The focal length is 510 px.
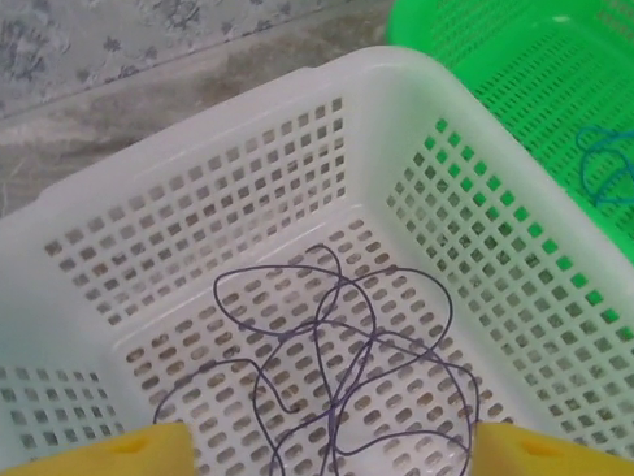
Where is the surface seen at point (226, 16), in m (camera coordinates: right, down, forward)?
(-0.070, -0.172, 0.403)

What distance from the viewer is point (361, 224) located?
338mm

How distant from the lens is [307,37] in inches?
16.29

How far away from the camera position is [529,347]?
27.7 cm

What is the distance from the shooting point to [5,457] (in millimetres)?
181

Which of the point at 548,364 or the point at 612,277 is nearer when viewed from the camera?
the point at 612,277

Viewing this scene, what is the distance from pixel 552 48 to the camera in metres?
0.42

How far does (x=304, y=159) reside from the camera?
29.3 cm

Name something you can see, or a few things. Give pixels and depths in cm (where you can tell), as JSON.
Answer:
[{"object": "white basket", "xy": [163, 142], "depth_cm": 23.6}, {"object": "dark purple cable", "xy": [338, 388]}, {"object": "green basket", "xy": [487, 25], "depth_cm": 38.3}]

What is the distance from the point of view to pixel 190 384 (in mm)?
287

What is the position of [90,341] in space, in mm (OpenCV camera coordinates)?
(-122, 56, 273)

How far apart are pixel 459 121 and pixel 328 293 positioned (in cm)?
12.7

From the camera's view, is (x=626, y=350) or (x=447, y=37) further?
(x=447, y=37)

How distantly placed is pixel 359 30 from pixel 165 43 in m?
0.15

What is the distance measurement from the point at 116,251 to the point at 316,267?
122mm

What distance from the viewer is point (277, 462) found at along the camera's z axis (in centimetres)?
27.3

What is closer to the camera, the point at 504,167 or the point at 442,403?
the point at 504,167

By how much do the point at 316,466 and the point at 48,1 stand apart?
0.33 metres
